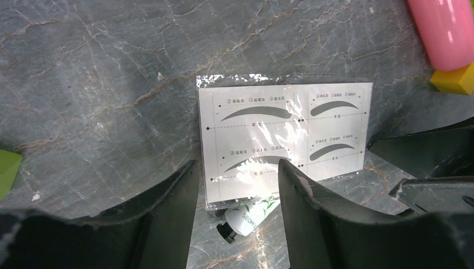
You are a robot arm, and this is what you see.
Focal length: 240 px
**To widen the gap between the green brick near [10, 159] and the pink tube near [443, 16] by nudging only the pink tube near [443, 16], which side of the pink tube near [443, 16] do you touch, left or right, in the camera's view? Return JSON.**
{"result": "left"}

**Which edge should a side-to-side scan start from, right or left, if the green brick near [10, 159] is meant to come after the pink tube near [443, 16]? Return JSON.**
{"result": "right"}

